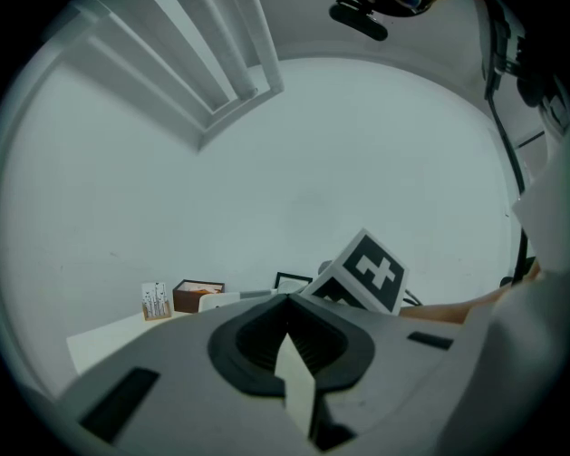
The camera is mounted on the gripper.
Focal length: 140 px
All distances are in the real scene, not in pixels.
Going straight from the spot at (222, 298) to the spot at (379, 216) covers 59.0cm.
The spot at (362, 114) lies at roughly 50.9cm from the camera.
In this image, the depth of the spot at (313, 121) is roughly 55.9cm.
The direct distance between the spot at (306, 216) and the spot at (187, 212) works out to 64.5cm.
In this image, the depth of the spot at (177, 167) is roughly 58.0cm.
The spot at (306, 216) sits 54.3cm from the camera.
